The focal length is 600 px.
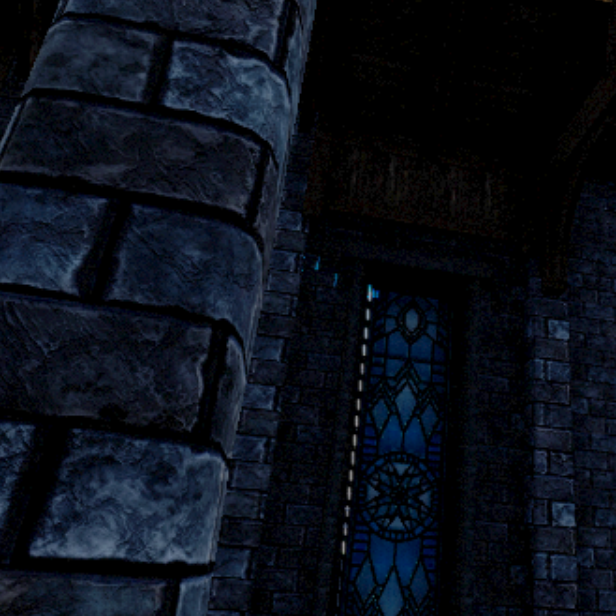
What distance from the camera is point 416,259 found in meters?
6.60

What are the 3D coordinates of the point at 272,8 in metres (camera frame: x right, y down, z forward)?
(-0.07, -0.67, 1.38)

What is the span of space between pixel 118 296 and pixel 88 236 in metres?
0.13

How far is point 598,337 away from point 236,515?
423 centimetres

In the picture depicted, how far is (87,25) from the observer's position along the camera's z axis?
1.30 meters

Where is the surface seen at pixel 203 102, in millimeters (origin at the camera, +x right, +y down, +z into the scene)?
(-199, -409, 1248)

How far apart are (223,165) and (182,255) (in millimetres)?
208

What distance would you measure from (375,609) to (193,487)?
5358mm

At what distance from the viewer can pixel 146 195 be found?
3.80 ft

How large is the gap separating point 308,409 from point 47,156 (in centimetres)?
510

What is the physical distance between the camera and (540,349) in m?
6.15

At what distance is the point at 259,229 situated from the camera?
4.07ft

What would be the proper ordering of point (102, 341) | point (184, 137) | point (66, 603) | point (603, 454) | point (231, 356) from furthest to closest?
point (603, 454), point (184, 137), point (231, 356), point (102, 341), point (66, 603)

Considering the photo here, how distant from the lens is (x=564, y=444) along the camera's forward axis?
5.78m

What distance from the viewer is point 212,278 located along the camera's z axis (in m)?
1.12

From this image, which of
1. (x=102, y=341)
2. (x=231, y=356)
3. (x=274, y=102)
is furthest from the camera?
(x=274, y=102)

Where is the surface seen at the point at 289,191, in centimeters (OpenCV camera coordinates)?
(-17, -127, 669)

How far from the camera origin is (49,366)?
1.04m

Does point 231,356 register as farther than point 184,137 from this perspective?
No

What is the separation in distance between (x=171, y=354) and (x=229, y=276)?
0.60 ft

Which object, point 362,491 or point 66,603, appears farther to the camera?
point 362,491

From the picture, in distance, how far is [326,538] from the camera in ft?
18.1

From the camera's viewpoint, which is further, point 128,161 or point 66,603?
point 128,161
